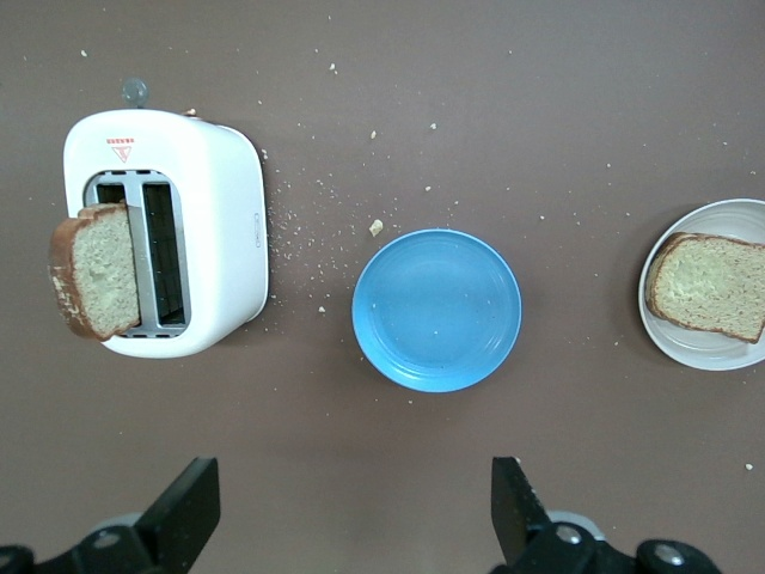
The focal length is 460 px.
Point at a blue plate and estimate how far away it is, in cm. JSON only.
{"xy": [435, 311], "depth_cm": 56.3}
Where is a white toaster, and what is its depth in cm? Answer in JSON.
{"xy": [221, 215], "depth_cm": 42.3}
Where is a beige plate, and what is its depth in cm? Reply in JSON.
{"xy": [717, 355], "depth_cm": 55.2}
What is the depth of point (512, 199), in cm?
53.6
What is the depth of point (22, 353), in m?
0.610
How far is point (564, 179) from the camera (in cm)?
52.8
